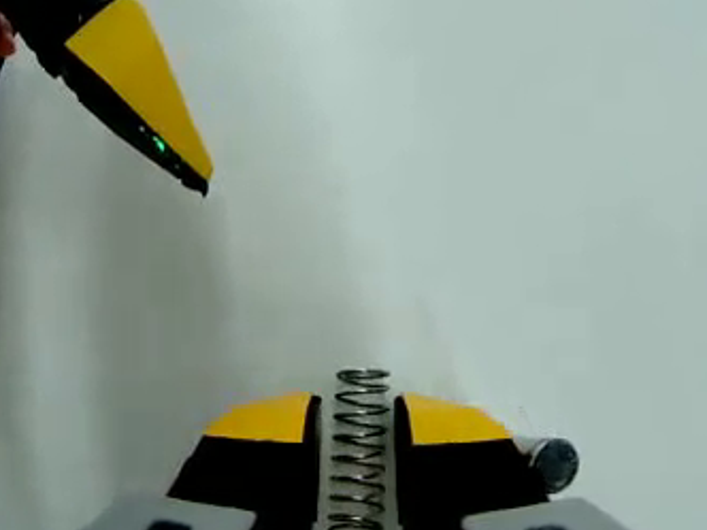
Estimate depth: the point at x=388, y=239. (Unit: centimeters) 14.8 cm
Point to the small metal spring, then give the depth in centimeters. x=352, y=454, 12.3 cm
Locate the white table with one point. x=522, y=86
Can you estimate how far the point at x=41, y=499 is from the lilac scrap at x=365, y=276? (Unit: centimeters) No lilac scrap visible
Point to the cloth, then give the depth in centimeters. Not found
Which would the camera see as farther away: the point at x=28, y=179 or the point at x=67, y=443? The point at x=28, y=179
